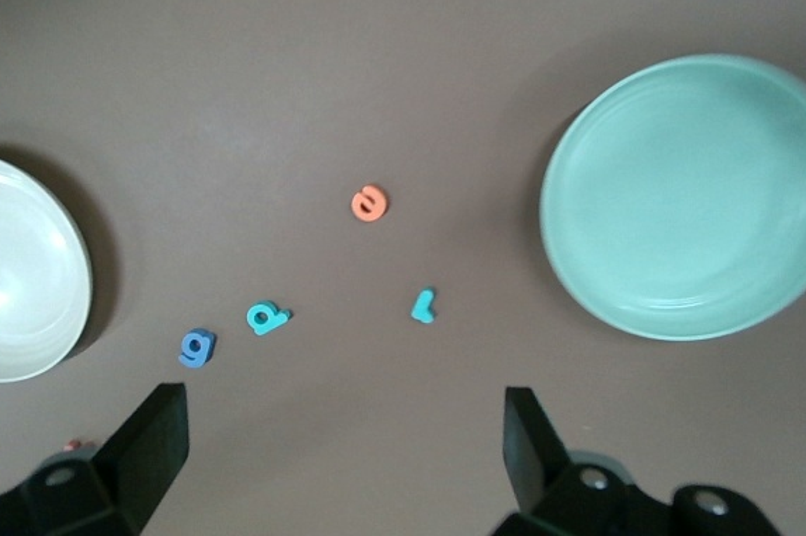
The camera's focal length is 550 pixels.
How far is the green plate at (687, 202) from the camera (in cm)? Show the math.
Actual span ≈ 20.0 cm
Edge pixels: (686, 58), (686, 338)
Span in pixels = 338 - 58 = 280 px
Distance from the camera = focal length · actual span / span in pixels = 550 · 20.0 / 280 = 39.3 cm
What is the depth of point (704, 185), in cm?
38.6
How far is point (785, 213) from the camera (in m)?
0.381
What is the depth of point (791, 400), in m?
0.415
